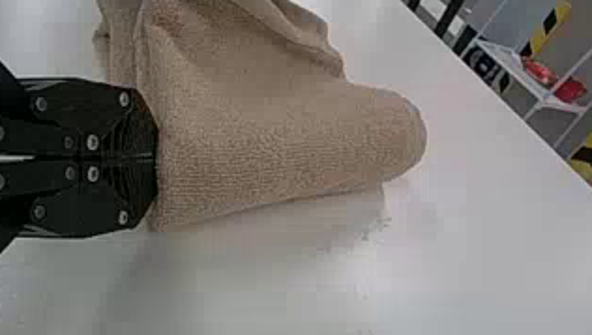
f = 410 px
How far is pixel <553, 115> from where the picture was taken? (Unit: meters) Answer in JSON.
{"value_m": 1.998}
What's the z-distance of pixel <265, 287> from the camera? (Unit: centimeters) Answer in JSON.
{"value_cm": 21.1}
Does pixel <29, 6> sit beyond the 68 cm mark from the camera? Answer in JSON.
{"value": false}
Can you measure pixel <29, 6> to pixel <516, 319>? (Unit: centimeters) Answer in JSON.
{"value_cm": 44.0}
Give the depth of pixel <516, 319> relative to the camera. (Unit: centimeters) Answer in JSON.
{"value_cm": 24.7}
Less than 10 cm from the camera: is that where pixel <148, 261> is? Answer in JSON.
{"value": false}
